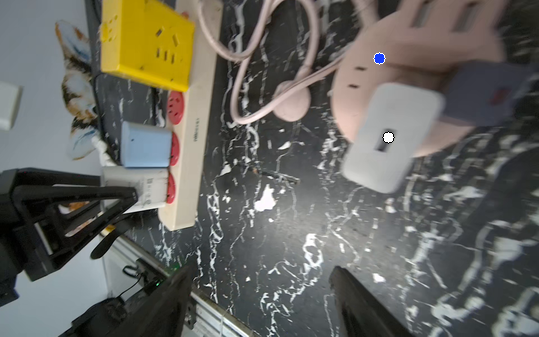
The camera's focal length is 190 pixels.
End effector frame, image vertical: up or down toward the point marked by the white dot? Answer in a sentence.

Pointing the TCP at the point marked by the white dot means moving it in the image up.

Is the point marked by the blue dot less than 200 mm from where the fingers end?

yes

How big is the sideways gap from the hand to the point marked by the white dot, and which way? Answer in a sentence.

In the left-right direction, the point marked by the white dot is displaced from the claw by 69 mm to the right.

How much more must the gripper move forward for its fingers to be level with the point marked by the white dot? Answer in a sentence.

The approach depth from the fingertips to the point marked by the white dot is about 39 mm.

